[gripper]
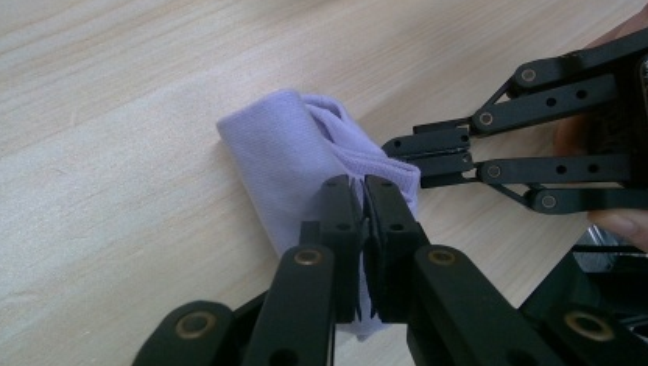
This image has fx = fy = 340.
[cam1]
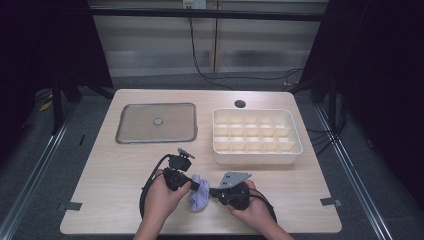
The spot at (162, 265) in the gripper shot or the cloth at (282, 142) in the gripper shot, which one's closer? the cloth at (282, 142) in the gripper shot
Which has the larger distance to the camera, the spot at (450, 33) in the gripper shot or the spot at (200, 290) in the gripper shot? the spot at (450, 33) in the gripper shot
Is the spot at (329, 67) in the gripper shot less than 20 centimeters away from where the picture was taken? yep
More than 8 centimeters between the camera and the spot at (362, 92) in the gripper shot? yep
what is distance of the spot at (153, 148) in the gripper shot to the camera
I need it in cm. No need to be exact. roughly 13 centimeters
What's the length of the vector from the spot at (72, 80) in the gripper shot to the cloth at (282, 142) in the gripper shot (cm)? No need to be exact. roughly 9 centimeters
